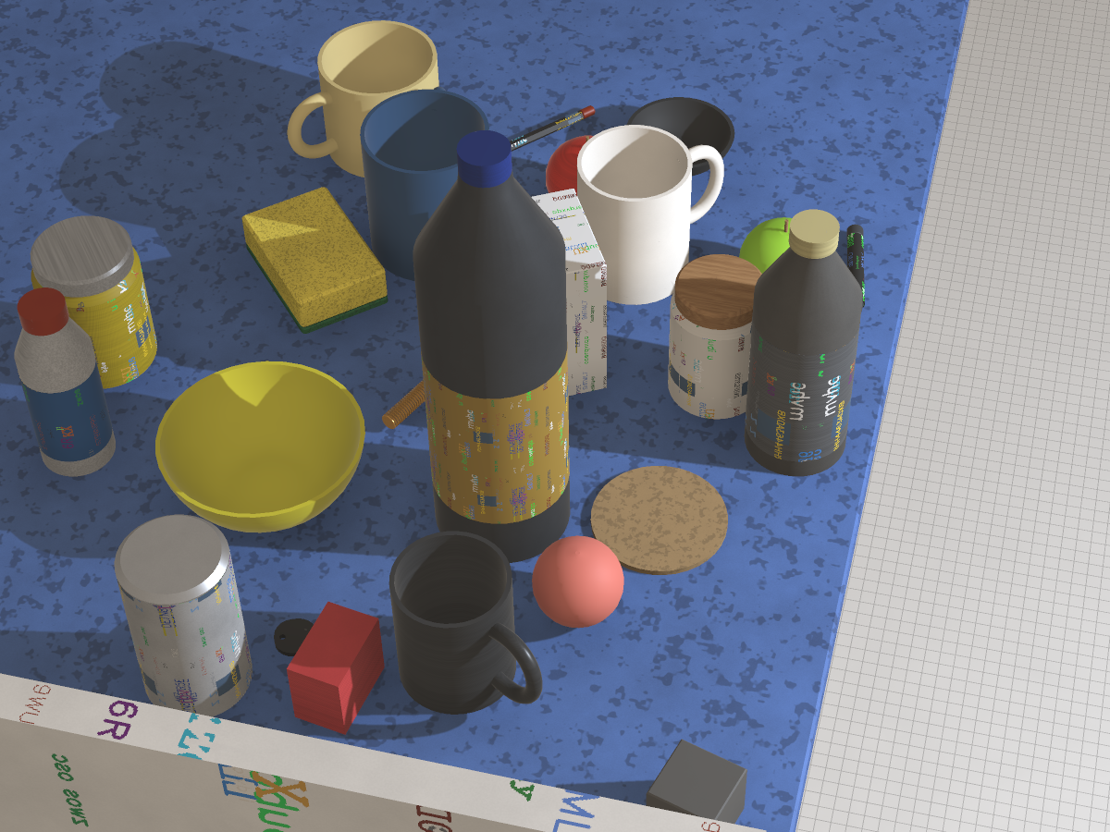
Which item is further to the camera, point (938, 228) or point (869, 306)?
point (938, 228)

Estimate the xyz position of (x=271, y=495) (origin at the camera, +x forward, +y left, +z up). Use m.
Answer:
(1.483, 0.185, -0.052)

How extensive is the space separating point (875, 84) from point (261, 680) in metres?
0.71

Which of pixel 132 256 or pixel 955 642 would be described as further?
pixel 955 642

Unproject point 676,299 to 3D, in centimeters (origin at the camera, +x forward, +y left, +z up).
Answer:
(147.1, -7.9, 7.6)

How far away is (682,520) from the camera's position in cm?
146.4

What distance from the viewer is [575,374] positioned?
1530 millimetres

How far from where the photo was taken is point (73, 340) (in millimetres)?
1433

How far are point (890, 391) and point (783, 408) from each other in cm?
111.3

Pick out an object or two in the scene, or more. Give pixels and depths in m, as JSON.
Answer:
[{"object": "bottle", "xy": [495, 356], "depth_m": 1.306}, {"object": "sponge", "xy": [314, 260], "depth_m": 1.591}]

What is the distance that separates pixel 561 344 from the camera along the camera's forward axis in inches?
52.62

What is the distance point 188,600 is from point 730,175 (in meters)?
0.60

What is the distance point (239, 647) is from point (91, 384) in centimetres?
22.1

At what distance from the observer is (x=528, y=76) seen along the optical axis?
69.85 inches

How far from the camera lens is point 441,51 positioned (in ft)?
5.89

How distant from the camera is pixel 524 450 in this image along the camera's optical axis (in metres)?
1.37

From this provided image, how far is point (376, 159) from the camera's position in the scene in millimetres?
1555

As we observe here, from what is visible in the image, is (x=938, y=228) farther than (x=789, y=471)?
Yes
